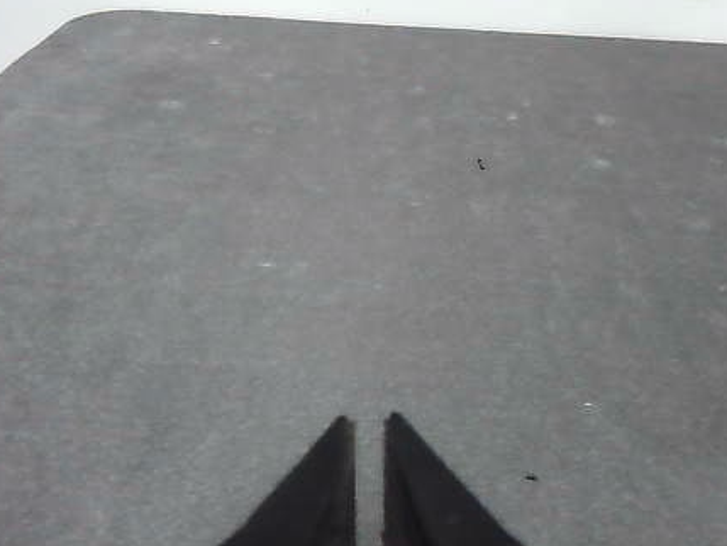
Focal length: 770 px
[INFO] depth to the spot at [143, 385]: 30.3 centimeters
[INFO] camera depth of the spot at [349, 129]: 51.1 centimeters
[INFO] farther one between the spot at [173, 167] and the spot at [49, 77]: the spot at [49, 77]
[INFO] the spot at [553, 285] z distance from camera: 36.9 centimeters
[INFO] the spot at [194, 234] camera distance: 39.5 centimeters
[INFO] range the spot at [577, 373] to the spot at [143, 385]: 17.4 centimeters
[INFO] camera range to the spot at [577, 373]: 31.7 centimeters
[INFO] the spot at [194, 234] to the spot at [349, 129] dist: 15.9 centimeters
